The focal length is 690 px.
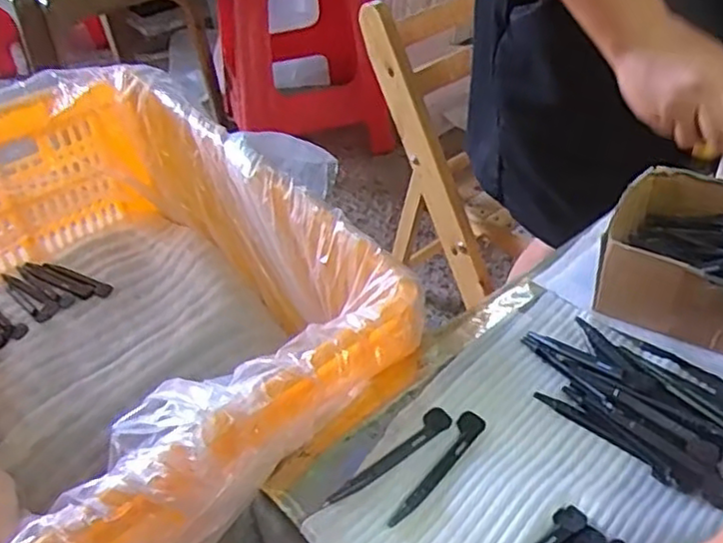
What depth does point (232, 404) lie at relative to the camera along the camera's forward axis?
428mm

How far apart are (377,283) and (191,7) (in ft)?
3.565

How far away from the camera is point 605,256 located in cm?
48.8

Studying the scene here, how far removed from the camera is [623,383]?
445mm

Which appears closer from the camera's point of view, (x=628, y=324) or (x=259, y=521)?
(x=259, y=521)

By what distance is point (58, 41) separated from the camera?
1.191 metres

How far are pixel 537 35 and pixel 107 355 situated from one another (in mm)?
509

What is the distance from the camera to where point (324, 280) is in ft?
1.831

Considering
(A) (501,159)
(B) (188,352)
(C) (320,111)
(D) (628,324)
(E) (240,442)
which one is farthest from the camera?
(C) (320,111)

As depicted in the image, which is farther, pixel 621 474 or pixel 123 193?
pixel 123 193

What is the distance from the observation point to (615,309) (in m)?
0.504

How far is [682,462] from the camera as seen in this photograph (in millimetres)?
416

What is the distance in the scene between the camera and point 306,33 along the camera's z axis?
1.592 m

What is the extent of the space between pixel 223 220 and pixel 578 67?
0.365 m

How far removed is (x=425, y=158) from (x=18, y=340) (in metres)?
0.562

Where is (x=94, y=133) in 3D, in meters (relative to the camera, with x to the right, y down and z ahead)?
(-0.281, -0.146, 0.729)

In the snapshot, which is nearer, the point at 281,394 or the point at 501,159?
the point at 281,394

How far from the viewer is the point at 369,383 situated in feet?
1.635

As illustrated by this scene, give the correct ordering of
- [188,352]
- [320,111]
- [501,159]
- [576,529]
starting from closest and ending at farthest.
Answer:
[576,529] → [188,352] → [501,159] → [320,111]

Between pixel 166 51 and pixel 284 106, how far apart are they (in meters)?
0.622

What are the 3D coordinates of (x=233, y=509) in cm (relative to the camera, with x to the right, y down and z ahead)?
(-7.8, 14.5, 42.2)

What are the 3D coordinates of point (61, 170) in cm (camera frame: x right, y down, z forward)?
(-31.4, -10.6, 72.4)

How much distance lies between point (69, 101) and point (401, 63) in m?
0.420
